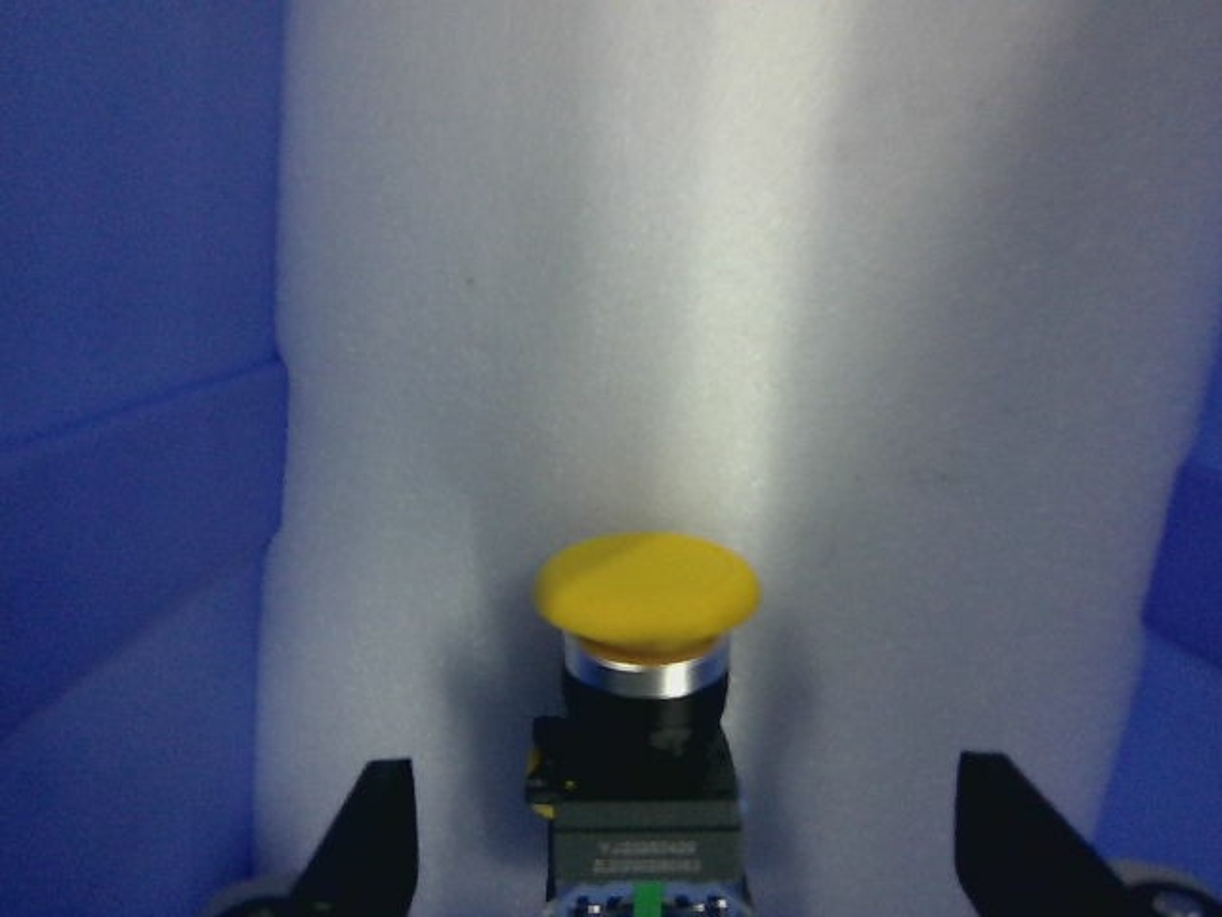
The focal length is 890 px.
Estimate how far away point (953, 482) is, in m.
0.172
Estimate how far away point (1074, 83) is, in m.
0.157
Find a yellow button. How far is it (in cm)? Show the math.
Position in the image: (638, 593)
Endpoints: (537, 596), (758, 596)
Span in the image = 758 - 537 = 221 px
True span ≈ 4.0 cm
Depth = focal length × true span / span in the image = 890 × 4.0 / 221 = 16.1 cm
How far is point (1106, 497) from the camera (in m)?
0.173
